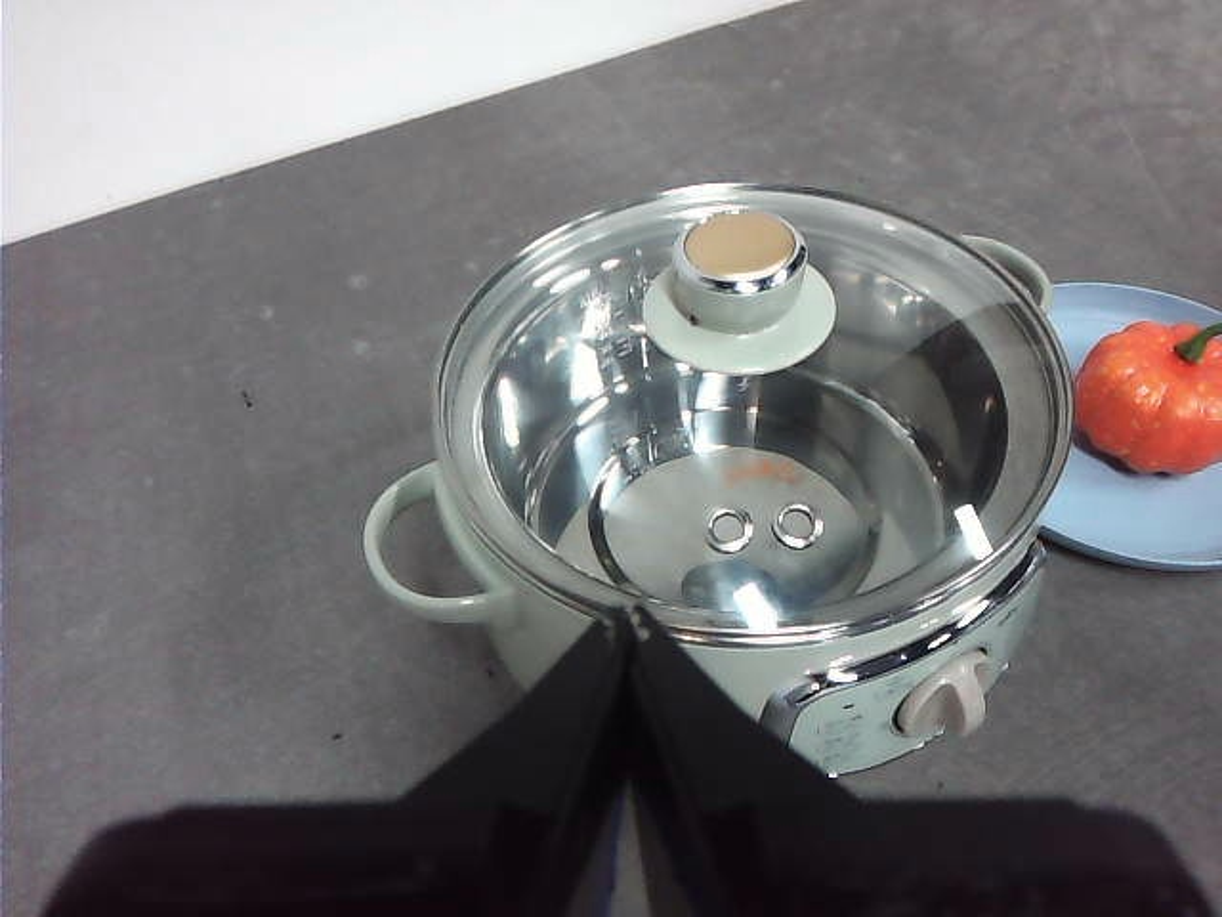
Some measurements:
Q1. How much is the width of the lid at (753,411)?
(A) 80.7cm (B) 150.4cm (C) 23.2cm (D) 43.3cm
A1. (C) 23.2cm

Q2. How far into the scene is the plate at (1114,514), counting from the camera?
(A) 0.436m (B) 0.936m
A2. (A) 0.436m

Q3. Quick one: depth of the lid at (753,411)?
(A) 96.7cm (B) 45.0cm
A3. (B) 45.0cm

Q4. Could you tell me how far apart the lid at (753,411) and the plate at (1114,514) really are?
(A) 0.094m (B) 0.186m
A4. (B) 0.186m

